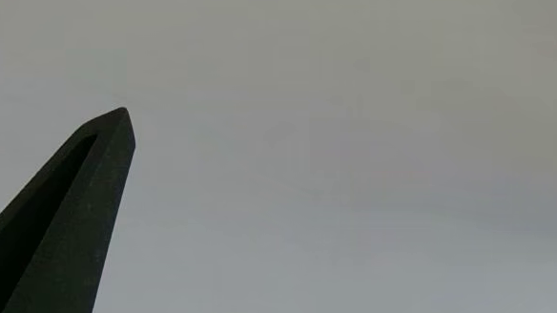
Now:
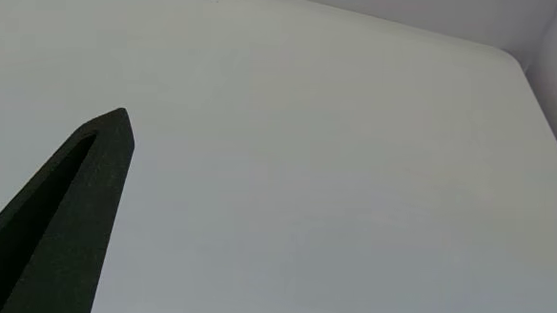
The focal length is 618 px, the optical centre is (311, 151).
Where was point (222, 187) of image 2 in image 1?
[229, 64]
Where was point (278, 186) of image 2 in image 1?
[289, 67]
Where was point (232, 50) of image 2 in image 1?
out of view
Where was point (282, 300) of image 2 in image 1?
[285, 191]
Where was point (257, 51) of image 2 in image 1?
out of view
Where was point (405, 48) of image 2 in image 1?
out of view
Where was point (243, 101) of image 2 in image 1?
out of view
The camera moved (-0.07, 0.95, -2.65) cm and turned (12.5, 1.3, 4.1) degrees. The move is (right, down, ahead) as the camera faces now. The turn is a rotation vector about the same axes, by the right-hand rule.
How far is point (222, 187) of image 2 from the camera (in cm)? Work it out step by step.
In image 1: (229, 64)
Lens distortion: small
Corrected for the turn = (229, 64) rotated by (-12.5, -1.3, -4.1) degrees = (214, 206)
Disparity in y = 206 − 187 = 19 px
Pixels from centre = 206 − 151 = 55 px
Depth = (focal length × move down − pixels from centre × move ahead) ÷ disparity = (618 × 0.95 − 55 × (-2.65)) ÷ 19 = (587.1 − (-145.75)) ÷ 19 = 732.85 ÷ 19 = 38.6 cm
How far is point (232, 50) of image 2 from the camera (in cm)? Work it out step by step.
In image 1: out of view, so can't triangulate
Estimated depth ≈ 55.0 cm
